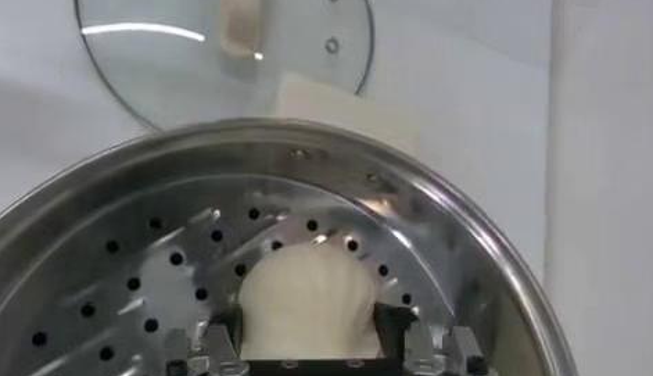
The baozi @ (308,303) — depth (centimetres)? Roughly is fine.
approximately 22 centimetres
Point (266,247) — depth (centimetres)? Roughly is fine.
approximately 26 centimetres
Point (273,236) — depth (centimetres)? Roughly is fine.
approximately 26 centimetres
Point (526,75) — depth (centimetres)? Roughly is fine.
approximately 55 centimetres
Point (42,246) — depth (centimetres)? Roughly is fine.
approximately 20 centimetres
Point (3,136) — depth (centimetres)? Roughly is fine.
approximately 35 centimetres
